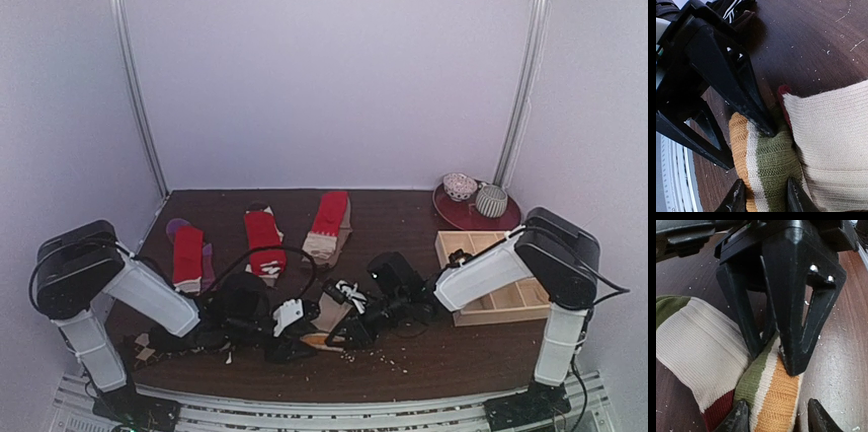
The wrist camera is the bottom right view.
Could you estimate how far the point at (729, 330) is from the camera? From the viewpoint of this photo, the point at (729, 330) is 14.1 centimetres away.
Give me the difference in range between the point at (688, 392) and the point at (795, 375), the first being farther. From the camera, the point at (688, 392) is more distant than the point at (795, 375) by 3.3 centimetres.
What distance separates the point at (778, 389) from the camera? The distance between the lens and the point at (778, 389) is 8.0 centimetres.
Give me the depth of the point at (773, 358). The scene depth at the point at (773, 358) is 9.0 centimetres.
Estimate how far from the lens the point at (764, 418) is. The point at (764, 418) appears at a camera distance of 7.3 centimetres.
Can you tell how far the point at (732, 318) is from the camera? The camera's distance to the point at (732, 318) comes out to 16.0 centimetres.
